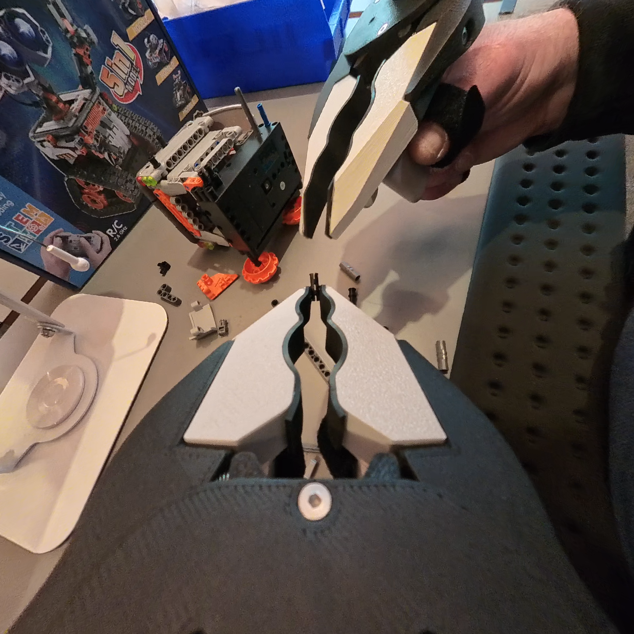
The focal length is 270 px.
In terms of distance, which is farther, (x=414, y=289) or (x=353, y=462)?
(x=414, y=289)

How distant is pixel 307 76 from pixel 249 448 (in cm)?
53.3

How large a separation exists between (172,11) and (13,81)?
254 mm

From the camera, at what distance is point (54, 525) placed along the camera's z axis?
221mm

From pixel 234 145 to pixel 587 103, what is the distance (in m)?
0.263

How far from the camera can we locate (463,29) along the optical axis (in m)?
0.113

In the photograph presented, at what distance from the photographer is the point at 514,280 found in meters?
0.210

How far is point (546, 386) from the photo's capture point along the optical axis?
177 mm

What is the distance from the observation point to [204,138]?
254mm

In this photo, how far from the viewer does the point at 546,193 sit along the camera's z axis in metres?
0.234

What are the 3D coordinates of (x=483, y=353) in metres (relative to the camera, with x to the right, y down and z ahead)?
(0.122, 0.027, 0.194)

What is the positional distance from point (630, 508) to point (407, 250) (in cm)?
22.2

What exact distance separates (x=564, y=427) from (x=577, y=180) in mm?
214

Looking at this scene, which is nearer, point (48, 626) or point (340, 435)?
point (48, 626)

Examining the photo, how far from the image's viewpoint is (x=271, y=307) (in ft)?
0.885

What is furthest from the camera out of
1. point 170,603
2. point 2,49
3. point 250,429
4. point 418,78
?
point 2,49

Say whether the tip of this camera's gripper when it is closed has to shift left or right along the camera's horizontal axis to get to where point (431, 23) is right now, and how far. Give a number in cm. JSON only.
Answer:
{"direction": "right", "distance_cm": 5.3}

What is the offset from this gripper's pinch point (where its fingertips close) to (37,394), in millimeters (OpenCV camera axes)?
(-283, 94, 118)

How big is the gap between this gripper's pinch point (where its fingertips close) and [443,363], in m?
0.126

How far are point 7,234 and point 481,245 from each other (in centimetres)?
45.7

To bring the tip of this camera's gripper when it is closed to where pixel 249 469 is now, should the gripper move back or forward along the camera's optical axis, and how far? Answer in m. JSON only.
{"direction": "back", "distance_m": 0.095}

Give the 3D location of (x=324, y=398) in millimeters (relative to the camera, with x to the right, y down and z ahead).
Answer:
(6, 68, 223)

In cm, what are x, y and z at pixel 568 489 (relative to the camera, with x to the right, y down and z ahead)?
(14.5, 9.9, 15.4)

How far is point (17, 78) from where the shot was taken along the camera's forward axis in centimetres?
23.9

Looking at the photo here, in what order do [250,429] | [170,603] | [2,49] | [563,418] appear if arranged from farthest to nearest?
[2,49] → [563,418] → [250,429] → [170,603]

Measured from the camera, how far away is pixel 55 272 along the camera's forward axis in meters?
0.308

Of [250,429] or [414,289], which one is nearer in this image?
[250,429]
